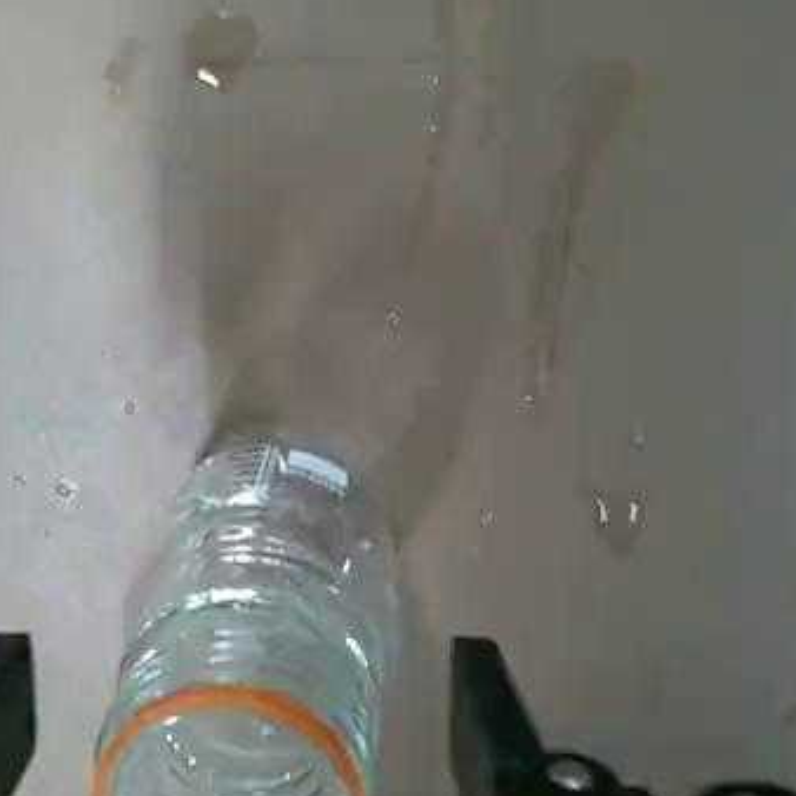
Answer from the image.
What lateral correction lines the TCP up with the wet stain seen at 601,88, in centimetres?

7.4 cm to the right.

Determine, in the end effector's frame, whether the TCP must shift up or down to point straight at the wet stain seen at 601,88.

Up.

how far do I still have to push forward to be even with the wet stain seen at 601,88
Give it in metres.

0.057 m.

